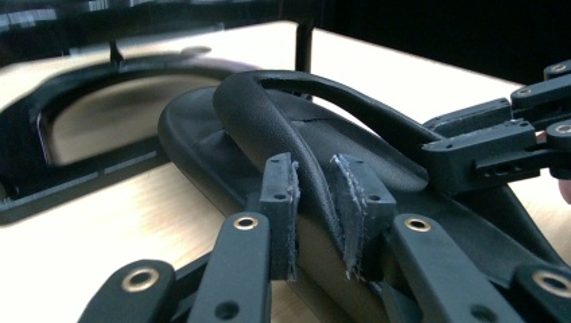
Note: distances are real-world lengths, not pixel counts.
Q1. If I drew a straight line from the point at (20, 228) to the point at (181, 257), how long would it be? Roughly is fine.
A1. 11 cm

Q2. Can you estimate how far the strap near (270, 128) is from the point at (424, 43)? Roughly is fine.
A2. That's roughly 123 cm.

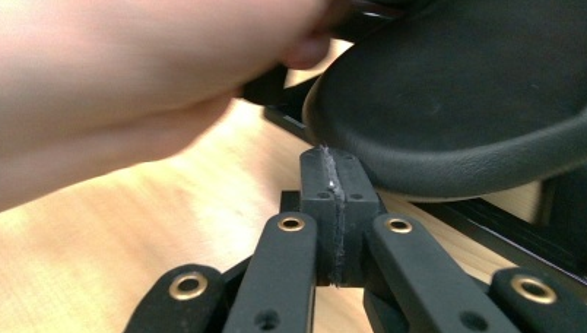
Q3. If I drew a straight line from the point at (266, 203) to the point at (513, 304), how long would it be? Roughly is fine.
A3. 17 cm

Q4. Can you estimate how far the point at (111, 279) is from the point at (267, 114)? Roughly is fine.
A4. That's roughly 17 cm.

